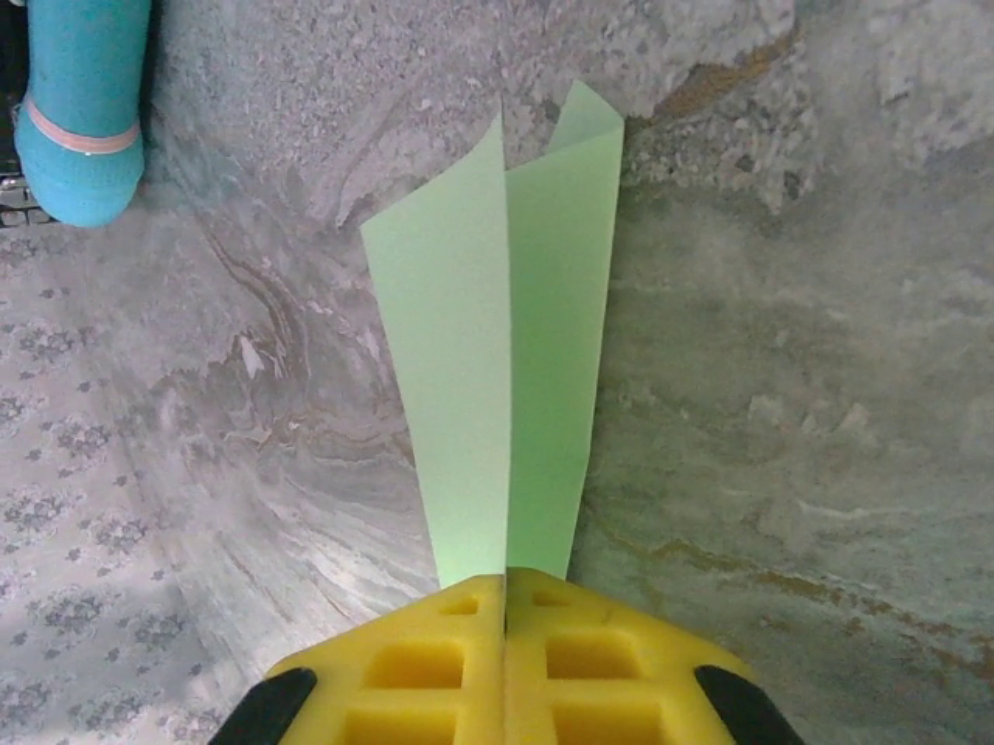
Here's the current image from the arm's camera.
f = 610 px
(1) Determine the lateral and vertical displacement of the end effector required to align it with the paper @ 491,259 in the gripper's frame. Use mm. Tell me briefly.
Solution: Go 2 mm to the left and 42 mm up.
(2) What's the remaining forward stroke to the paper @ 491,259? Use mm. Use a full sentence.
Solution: Along the gripper's pointing direction, the paper @ 491,259 lies ahead of the fingertips by 46 mm.
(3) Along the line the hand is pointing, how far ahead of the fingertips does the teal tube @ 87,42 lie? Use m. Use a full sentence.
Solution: Along the gripper's pointing direction, the teal tube @ 87,42 lies ahead of the fingertips by 0.159 m.
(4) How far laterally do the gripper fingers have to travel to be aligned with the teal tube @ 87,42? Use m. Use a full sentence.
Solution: Compared with the fingertips, the teal tube @ 87,42 sits off to the side by 0.138 m to the left.
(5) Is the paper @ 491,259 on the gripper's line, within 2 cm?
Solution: nope
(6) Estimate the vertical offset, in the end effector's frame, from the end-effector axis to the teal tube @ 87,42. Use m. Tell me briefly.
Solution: It's 0.086 m up in the gripper's frame.
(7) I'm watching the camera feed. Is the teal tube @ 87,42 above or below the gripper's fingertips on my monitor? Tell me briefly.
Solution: The teal tube @ 87,42 appears above the gripper's fingertips in the photo.
